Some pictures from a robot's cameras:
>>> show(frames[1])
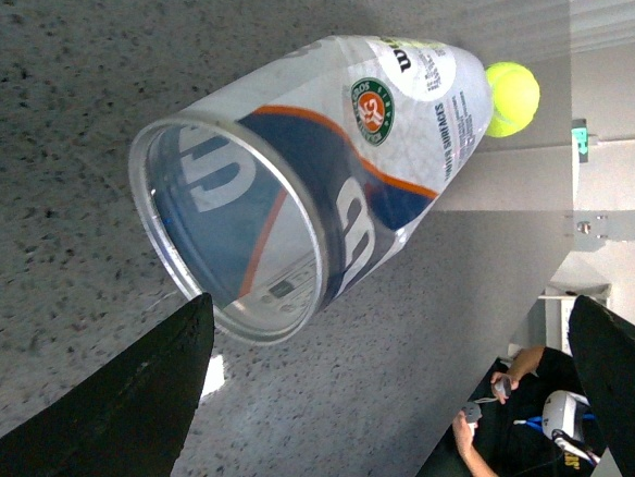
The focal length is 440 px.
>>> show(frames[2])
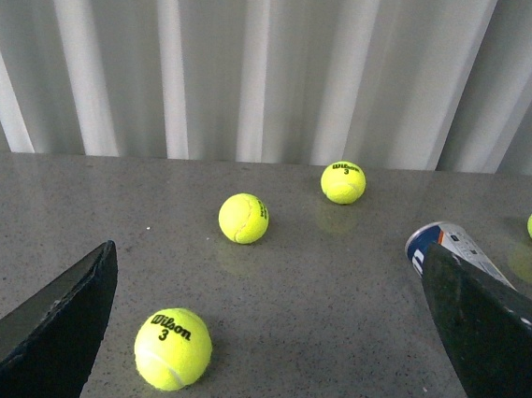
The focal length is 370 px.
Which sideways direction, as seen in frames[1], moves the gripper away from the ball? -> left
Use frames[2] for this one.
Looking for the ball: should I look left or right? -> left
